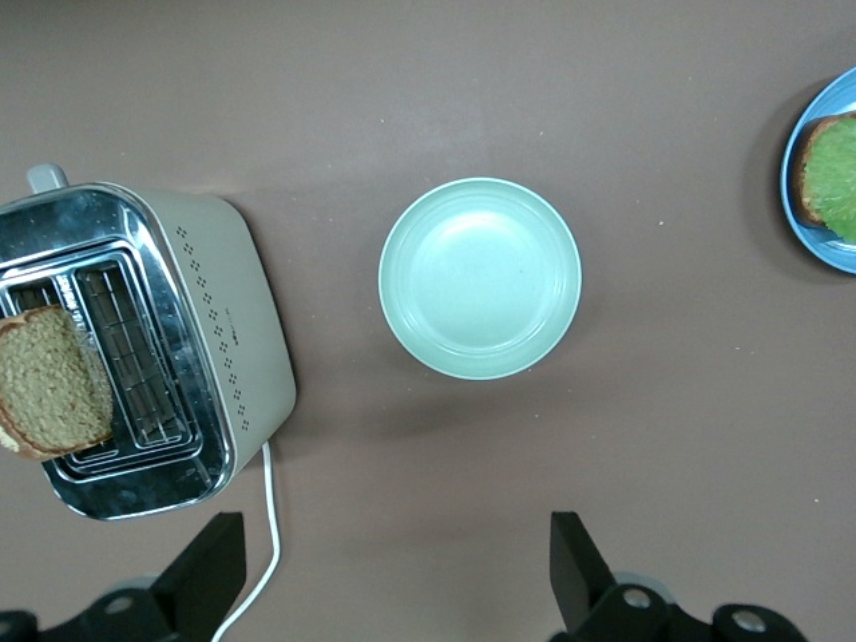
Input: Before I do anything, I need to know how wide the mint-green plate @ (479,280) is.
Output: Something like 19.9 cm.
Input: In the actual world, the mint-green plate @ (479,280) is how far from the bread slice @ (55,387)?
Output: My estimate is 36.7 cm.
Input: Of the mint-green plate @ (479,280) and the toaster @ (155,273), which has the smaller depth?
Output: The closer one is the toaster.
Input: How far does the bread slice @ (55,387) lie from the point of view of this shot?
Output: It's about 36.9 cm away.
